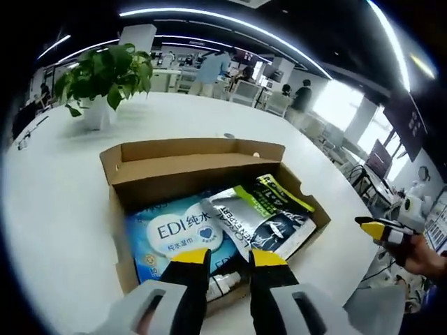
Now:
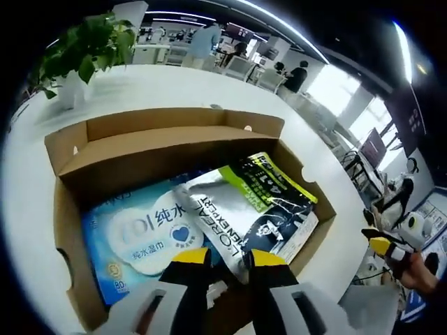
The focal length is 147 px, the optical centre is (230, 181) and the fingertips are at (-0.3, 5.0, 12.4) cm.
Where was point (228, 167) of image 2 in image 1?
[240, 186]
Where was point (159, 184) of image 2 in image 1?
[189, 198]
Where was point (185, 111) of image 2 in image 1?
[204, 141]
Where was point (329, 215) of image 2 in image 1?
[325, 221]
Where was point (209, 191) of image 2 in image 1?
[227, 203]
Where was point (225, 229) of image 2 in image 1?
[239, 229]
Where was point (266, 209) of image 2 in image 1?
[270, 216]
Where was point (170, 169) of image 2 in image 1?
[198, 187]
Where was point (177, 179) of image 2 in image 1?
[202, 195]
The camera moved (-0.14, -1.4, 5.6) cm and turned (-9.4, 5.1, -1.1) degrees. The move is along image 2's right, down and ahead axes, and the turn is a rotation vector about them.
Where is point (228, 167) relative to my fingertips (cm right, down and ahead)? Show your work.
Same point in image 1: (240, 186)
Lens distortion: small
Corrected for the turn = (240, 186) rotated by (9.4, -5.1, 1.1) degrees = (227, 162)
Shift in y = 162 − 167 = -5 px, too small to triangulate
Depth by eye ≈ 18.6 cm
Right of the camera = (x − centre x) × depth ÷ focal length = (228 − 230) × 18.6 ÷ 147 = -0.3 cm
Down from the camera = (y − centre y) × depth ÷ focal length = (167 − 181) × 18.6 ÷ 147 = -1.8 cm
Offset = (right, down, depth) − fingertips = (-0.3, -1.8, 18.6) − (-0.3, 5.0, 12.4) = (0.0, -6.8, 6.2) cm
Between the fingers? no
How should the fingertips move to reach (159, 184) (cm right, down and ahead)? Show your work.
Same point in image 1: (189, 198)
Lens distortion: too large to triangulate
Depth by eye ≈ 14.6 cm
Right of the camera ≈ -7.6 cm
Down from the camera ≈ 0.3 cm
Offset = (right, down, depth) − fingertips = (-7.6, 0.3, 14.6) − (-0.3, 5.0, 12.4) = (-7.3, -4.7, 2.2) cm
Between the fingers? no
